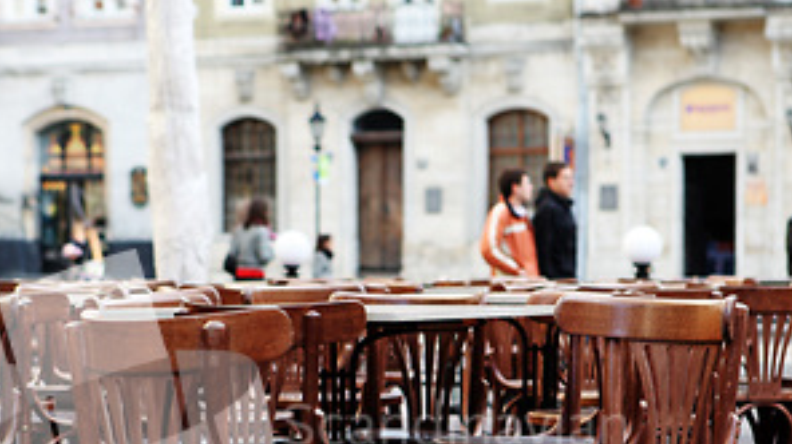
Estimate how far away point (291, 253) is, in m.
11.023
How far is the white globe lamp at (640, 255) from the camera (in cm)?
1106.2
